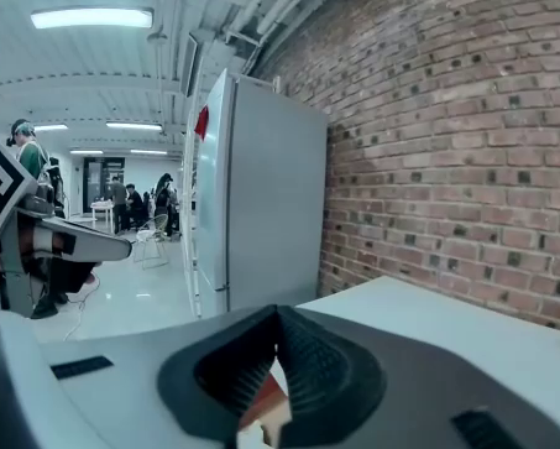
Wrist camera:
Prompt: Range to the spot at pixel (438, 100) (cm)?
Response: Looks like 47.3 centimetres.

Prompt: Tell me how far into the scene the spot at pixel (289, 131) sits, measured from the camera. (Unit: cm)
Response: Looks like 75.9 centimetres.

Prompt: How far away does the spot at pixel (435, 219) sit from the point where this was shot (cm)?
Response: I'd estimate 54.4 centimetres.

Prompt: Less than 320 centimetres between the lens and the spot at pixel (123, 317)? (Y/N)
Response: Y

